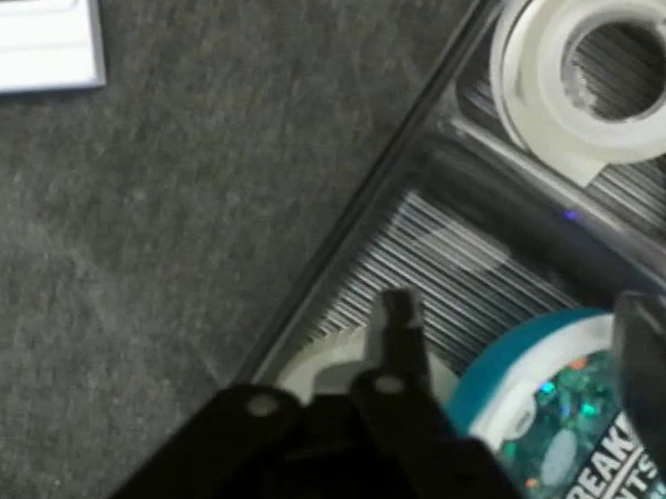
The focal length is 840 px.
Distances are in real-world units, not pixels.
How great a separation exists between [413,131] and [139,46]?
73 millimetres

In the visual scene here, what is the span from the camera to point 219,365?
22.2cm

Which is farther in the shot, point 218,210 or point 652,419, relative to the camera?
point 218,210

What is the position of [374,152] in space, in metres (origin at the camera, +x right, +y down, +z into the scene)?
(0.011, -0.025, 0.218)

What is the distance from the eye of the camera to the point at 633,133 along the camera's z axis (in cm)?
21.0

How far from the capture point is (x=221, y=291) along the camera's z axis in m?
0.221

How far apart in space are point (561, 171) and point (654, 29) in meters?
0.043

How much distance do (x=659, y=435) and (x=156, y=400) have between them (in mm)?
131

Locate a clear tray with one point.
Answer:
(485, 280)

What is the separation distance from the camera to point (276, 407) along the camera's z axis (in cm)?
11.8

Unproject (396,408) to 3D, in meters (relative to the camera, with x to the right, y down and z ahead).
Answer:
(0.009, 0.023, 0.120)

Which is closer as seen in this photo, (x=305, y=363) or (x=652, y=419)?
(x=652, y=419)

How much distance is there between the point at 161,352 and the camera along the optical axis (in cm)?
22.2

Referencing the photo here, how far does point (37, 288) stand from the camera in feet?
0.724

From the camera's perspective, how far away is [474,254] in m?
0.216

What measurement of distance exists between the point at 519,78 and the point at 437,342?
72mm

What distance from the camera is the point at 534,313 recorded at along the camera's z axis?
0.218m
